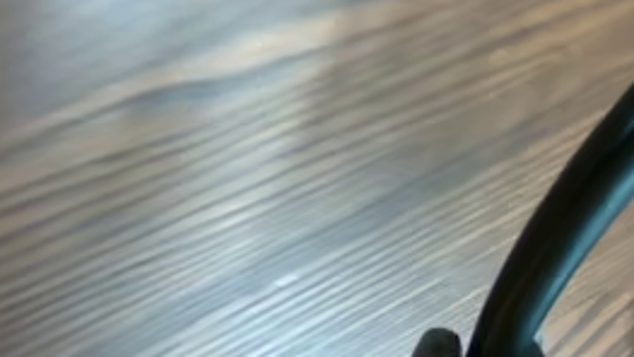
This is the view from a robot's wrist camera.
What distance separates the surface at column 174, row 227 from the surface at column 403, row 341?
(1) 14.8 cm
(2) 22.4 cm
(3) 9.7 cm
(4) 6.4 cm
3
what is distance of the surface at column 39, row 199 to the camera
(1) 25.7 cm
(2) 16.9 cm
1
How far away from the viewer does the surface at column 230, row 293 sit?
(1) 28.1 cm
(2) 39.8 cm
1
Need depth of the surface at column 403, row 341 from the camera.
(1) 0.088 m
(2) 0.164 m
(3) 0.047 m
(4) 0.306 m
4
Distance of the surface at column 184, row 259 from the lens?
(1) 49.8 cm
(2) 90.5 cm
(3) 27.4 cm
3
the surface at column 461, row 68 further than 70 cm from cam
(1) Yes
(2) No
2
